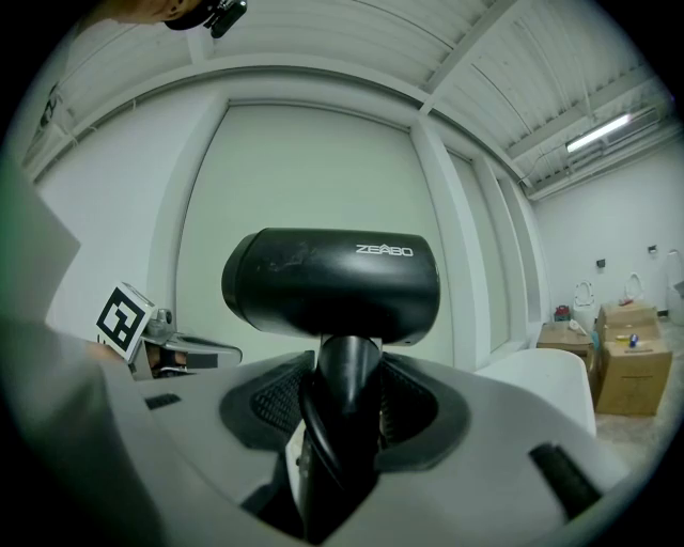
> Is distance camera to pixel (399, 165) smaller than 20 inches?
no
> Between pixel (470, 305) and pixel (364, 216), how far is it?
34.6 inches
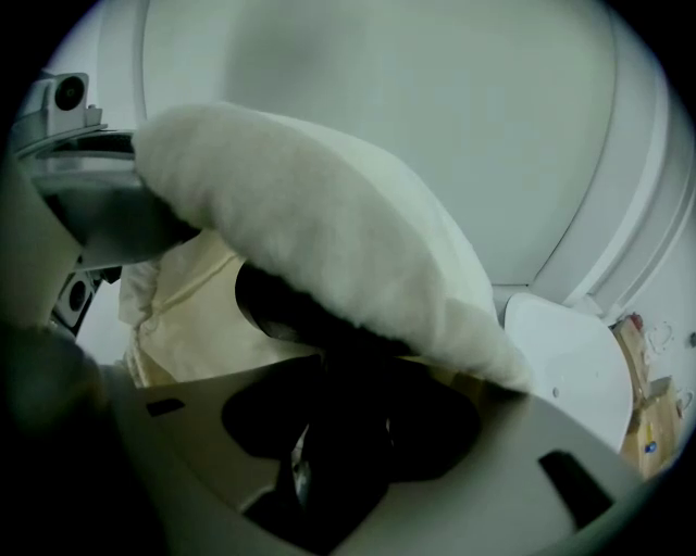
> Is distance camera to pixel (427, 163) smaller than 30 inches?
yes
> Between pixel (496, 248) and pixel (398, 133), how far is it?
19.8 inches
